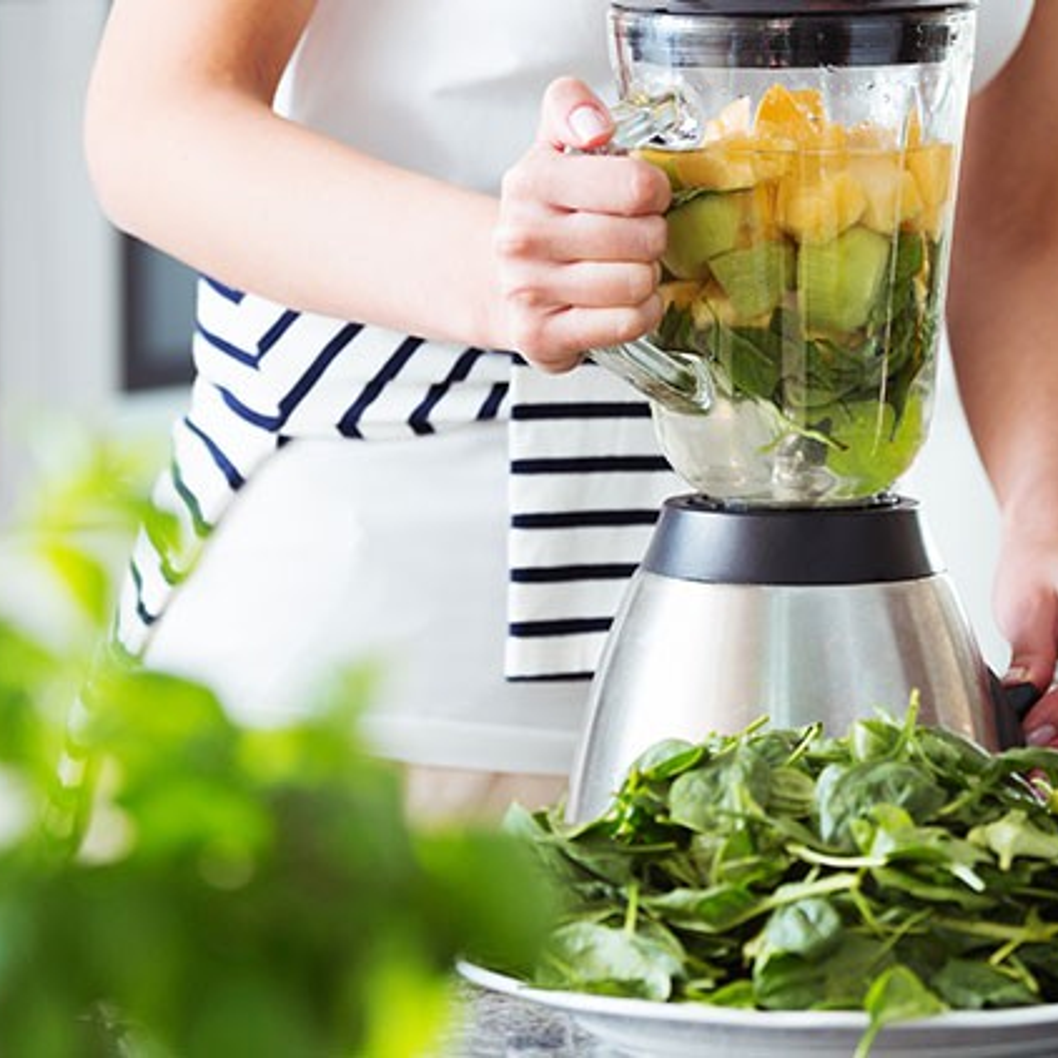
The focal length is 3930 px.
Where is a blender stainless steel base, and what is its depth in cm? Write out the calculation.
Location: (783, 638)
Opposite edges: (602, 663), (963, 612)
Apparent span = √((963 − 602)² + (663 − 612)²) = 365 px
Real span ≈ 13.8 cm
Depth = focal length × real span / apparent span = 3930 × 13.8 / 365 = 148.6 cm
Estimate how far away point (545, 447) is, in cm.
175.6
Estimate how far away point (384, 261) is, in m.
1.566
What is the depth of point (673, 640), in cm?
148.8
